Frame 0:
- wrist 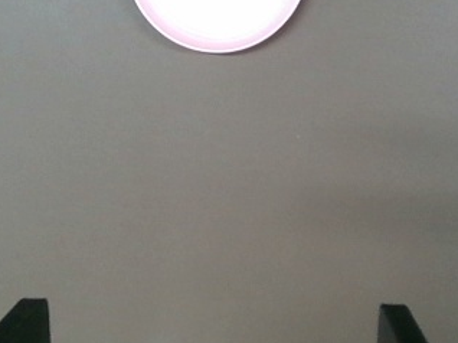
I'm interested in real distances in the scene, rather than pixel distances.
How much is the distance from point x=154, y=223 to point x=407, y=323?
0.561 meters

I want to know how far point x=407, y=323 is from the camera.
0.140 meters

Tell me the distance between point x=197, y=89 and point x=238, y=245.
0.194 meters

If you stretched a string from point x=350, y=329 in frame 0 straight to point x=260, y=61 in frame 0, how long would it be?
0.349 meters

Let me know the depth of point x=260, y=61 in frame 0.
0.630 meters

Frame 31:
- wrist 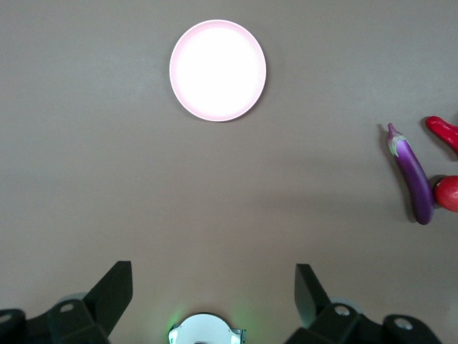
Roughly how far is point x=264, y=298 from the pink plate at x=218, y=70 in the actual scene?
0.563 meters

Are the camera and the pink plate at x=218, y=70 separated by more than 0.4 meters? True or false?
true

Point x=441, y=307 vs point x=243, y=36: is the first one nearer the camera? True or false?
false

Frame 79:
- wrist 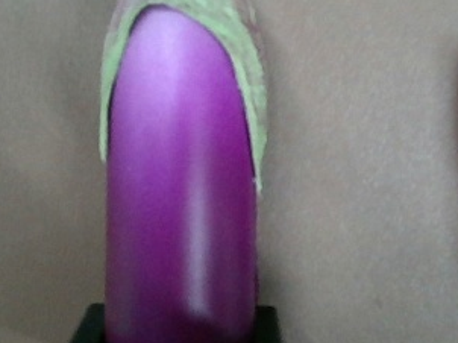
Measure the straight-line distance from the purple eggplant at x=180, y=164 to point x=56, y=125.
0.056 meters

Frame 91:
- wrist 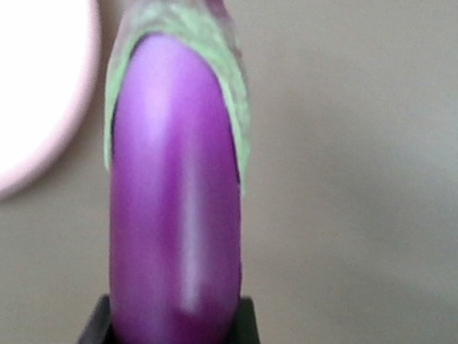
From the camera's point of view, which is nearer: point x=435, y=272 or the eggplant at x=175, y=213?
the eggplant at x=175, y=213

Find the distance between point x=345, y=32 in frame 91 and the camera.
0.284 meters

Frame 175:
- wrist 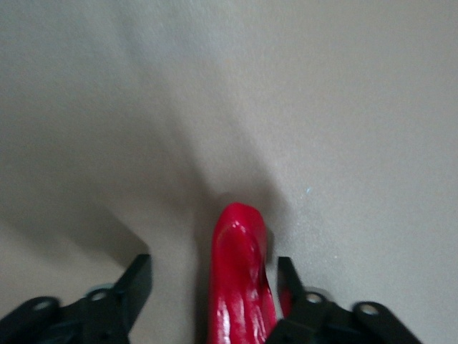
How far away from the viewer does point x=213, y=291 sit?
0.142 meters

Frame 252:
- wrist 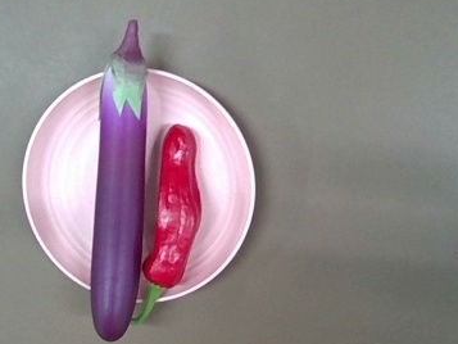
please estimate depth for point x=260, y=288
0.447 meters

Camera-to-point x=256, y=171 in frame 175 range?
0.147 meters

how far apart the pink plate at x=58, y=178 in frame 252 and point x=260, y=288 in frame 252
0.205 meters

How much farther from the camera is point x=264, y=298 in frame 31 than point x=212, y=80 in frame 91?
0.592 meters

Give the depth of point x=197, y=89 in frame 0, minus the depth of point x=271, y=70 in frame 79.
0.487 meters

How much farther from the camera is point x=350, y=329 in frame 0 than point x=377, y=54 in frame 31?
0.129 meters

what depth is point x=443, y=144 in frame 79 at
0.157 meters

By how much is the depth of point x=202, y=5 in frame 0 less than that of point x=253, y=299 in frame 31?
0.102 meters

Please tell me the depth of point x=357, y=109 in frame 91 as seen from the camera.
0.290 meters

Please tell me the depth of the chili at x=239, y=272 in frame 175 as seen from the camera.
0.136 meters

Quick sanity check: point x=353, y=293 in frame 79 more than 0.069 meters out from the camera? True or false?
true

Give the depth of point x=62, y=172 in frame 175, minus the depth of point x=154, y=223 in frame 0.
-0.548 meters

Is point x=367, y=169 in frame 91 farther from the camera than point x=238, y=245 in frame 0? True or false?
false

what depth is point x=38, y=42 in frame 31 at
0.585 meters

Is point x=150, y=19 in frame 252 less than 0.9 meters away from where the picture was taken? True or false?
true

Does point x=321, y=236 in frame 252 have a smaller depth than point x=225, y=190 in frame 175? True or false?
false

